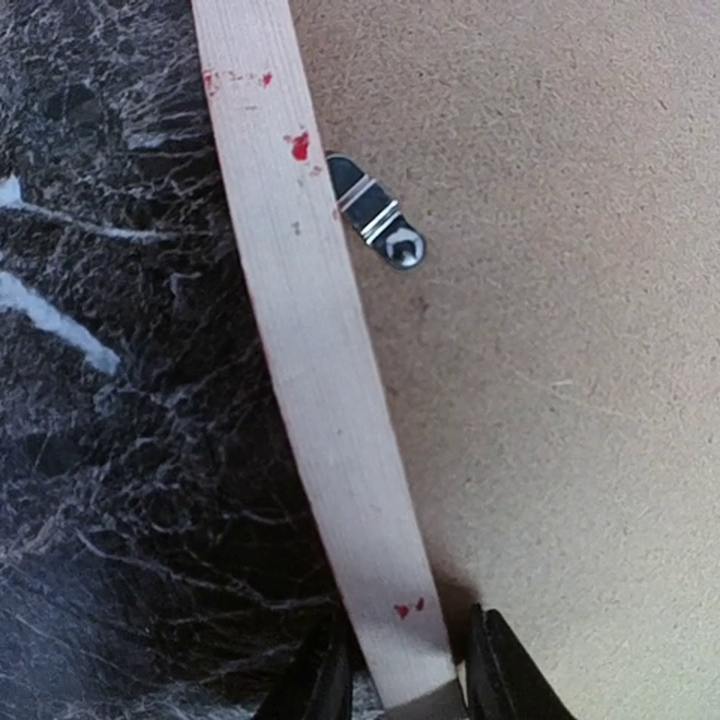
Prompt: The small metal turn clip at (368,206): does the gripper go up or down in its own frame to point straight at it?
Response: Up

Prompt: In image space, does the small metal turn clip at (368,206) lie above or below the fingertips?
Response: Above

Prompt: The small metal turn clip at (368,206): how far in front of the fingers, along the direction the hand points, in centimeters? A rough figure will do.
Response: Approximately 3 cm

